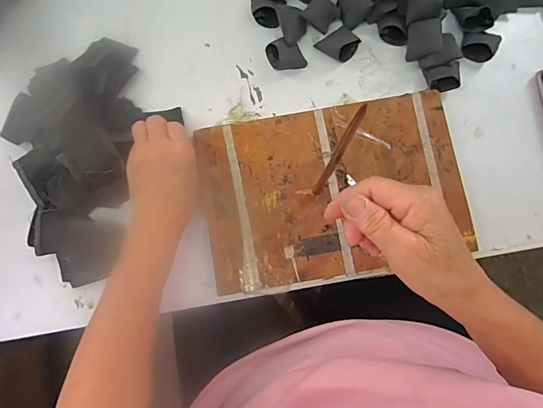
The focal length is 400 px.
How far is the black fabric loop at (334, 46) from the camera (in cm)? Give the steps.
Edge pixels: (319, 40), (350, 58)
Real span: about 4.0 cm
Span in the image = sqrt((350 - 319)^2 + (58 - 40)^2) = 36 px
Depth = focal length * real span / span in the image = 400 * 4.0 / 36 = 44.4 cm
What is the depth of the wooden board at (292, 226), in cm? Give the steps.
Edge pixels: (206, 216), (460, 173)
Real span: about 27.6 cm
Span in the image = sqrt((460 - 206)^2 + (216 - 173)^2) = 258 px
Depth = focal length * real span / span in the image = 400 * 27.6 / 258 = 42.8 cm
